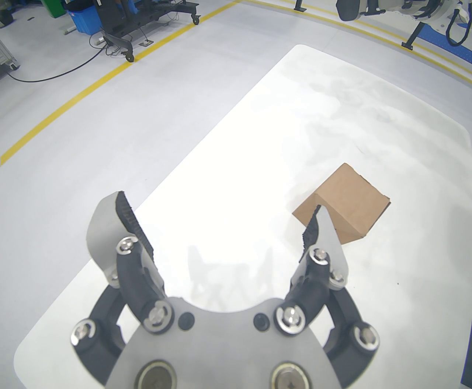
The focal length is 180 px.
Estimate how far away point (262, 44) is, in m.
1.755
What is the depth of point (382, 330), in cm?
23.3
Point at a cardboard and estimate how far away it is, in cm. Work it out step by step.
Pixel: (354, 204)
Endpoints: (318, 188), (369, 230)
Size in the image = sqrt((369 - 318)^2 + (230 - 188)^2) = 66 px
True size: about 8.1 cm
Distance from the camera = focal length * true size / size in the image = 180 * 8.1 / 66 = 22.1 cm
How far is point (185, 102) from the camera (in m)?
1.338
